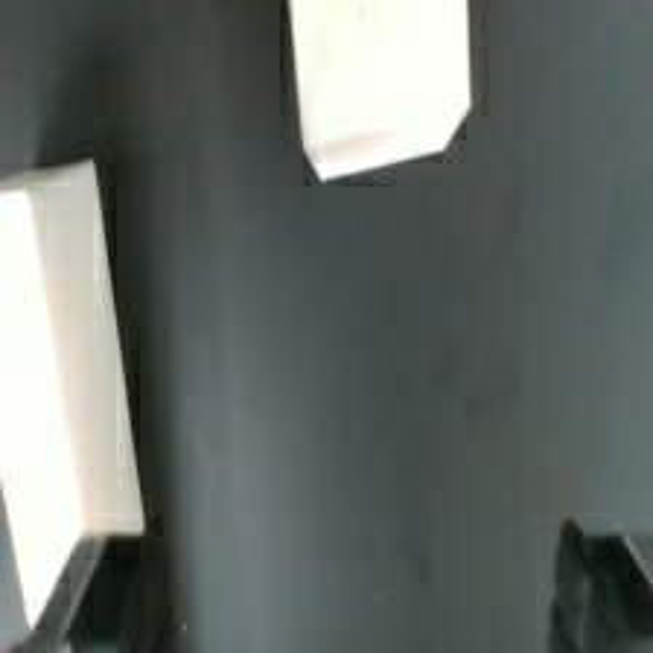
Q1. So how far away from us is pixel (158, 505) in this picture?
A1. Around 15.7 centimetres.

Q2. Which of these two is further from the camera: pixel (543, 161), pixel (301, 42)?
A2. Pixel (543, 161).

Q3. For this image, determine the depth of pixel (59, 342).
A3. Around 12.2 centimetres.

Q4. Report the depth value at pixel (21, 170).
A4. Around 13.9 centimetres.

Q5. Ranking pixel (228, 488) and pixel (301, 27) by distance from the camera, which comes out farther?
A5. Pixel (228, 488).

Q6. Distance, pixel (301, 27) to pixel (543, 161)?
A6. Around 7.5 centimetres.

